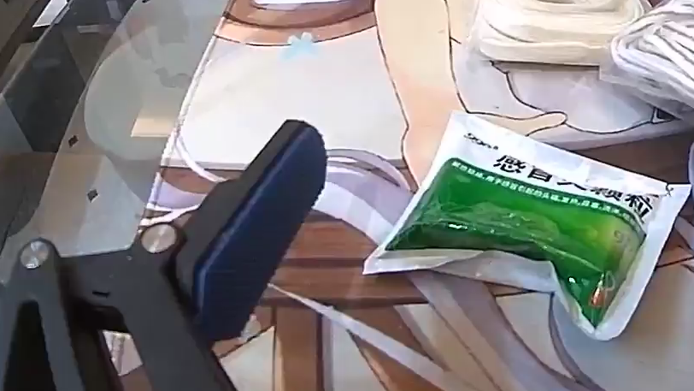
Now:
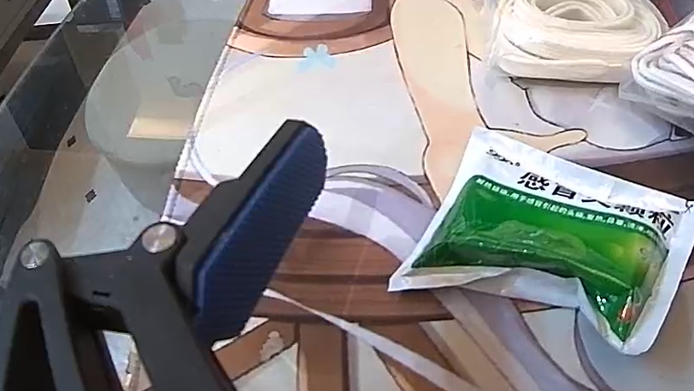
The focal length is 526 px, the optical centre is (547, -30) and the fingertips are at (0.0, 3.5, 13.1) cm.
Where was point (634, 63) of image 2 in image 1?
[613, 45]
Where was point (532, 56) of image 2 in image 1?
[513, 40]
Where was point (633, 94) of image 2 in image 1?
[614, 76]
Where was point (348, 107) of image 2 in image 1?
[330, 93]
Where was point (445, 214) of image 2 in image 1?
[421, 197]
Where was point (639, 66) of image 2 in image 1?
[618, 47]
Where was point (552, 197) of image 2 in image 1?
[528, 180]
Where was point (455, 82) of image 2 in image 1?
[437, 67]
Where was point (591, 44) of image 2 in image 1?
[573, 27]
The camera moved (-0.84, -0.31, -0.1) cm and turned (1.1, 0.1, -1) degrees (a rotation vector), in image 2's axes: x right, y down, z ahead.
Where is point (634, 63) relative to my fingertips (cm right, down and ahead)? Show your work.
Match in image 1: (613, 45)
Lens distortion: small
Corrected for the turn = (613, 45) rotated by (-1.1, -0.1, 1) degrees = (611, 56)
Parallax in x = 611 - 634 = -23 px
Pixels from centre = 611 - 547 = 64 px
Depth = (focal length * move right - pixels from centre * move ahead) / parallax = (526 * (-0.84) - 64 * (-0.1)) / (-23) = (-441.84 - (-6.4)) / (-23) = -435.44 / (-23) = 18.9 cm
Right of the camera = (x - centre x) * depth / focal length = (634 - 547) * 18.9 / 526 = 3.1 cm
Down from the camera = (y - centre y) * depth / focal length = (63 - (-30)) * 18.9 / 526 = 3.3 cm
From the fingertips = (right, down, depth) - fingertips = (3.1, 3.3, 18.9) - (0.0, 3.5, 13.1) = (3.1, -0.2, 5.8) cm
Between the fingers? no
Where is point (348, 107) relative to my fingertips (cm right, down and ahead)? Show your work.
Match in image 1: (330, 93)
Lens distortion: too large to triangulate
Depth ≈ 18.7 cm
Right of the camera ≈ -7.7 cm
Down from the camera ≈ 5.2 cm
From the fingertips = (right, down, depth) - fingertips = (-7.7, 5.2, 18.7) - (0.0, 3.5, 13.1) = (-7.7, 1.7, 5.6) cm
Between the fingers? no
